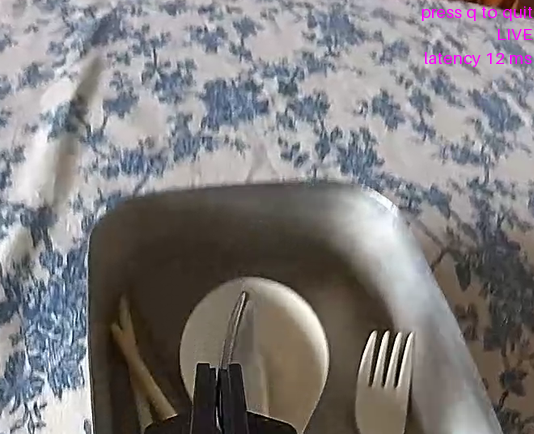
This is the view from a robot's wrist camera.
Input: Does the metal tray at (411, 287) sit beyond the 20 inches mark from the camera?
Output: nope
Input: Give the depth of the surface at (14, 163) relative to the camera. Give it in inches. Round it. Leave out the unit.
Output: 11
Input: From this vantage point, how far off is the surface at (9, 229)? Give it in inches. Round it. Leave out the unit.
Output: 9
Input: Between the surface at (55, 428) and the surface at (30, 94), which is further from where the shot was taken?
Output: surface at (30, 94)
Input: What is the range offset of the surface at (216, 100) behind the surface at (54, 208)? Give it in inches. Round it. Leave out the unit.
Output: 4
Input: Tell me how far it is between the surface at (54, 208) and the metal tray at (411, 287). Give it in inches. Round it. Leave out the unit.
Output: 7
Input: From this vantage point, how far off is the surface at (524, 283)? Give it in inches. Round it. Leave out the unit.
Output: 10
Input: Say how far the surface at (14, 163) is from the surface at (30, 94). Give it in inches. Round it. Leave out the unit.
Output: 3
